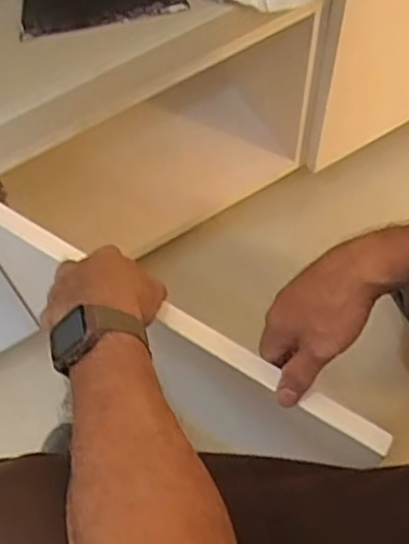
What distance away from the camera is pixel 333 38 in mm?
732

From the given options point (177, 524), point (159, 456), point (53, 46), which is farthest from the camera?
point (53, 46)

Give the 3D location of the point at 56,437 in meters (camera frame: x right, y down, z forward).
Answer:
(-0.186, 0.209, 0.827)

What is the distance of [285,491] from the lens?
41.4 cm

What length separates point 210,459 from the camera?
1.392ft

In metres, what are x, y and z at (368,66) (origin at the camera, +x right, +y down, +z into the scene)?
(0.194, -0.243, 0.803)

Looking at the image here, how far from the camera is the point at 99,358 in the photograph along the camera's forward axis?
1.239ft

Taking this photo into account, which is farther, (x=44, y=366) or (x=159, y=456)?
(x=44, y=366)

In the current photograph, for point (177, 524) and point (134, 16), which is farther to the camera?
point (134, 16)

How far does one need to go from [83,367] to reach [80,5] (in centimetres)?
39.7

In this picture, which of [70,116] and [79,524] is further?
[70,116]

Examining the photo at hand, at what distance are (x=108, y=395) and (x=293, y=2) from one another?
16.14 inches

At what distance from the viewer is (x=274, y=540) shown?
0.384m

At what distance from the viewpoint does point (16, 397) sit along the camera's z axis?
35.27 inches

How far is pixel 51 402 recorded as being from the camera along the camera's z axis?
3.003 ft

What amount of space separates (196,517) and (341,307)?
19.1 centimetres

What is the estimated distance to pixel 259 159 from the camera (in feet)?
3.052

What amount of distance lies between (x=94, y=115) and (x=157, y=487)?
0.403 meters

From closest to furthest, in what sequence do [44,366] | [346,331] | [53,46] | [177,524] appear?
[177,524] → [346,331] → [53,46] → [44,366]

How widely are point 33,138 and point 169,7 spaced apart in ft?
0.545

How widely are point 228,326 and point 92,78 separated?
0.563 m

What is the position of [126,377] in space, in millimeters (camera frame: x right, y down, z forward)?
(-44, 59, 371)

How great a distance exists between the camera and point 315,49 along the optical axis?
747 mm
